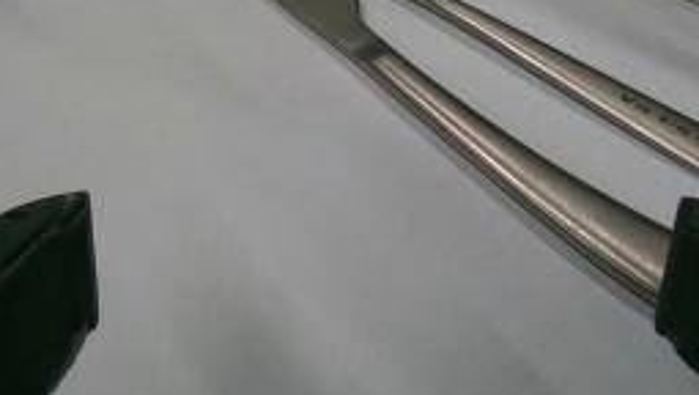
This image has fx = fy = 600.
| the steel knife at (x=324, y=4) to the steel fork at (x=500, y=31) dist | 5.8 cm |
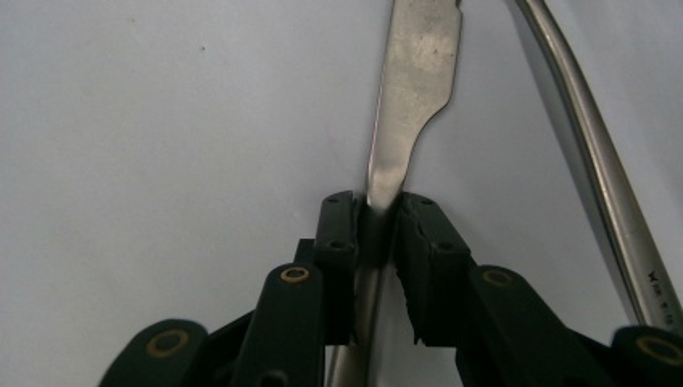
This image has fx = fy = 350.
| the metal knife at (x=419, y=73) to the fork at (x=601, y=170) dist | 6.2 cm |
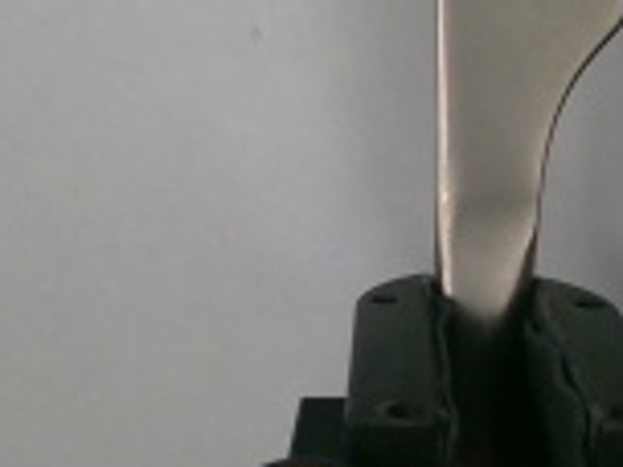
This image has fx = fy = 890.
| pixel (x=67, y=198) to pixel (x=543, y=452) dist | 9.5 cm |
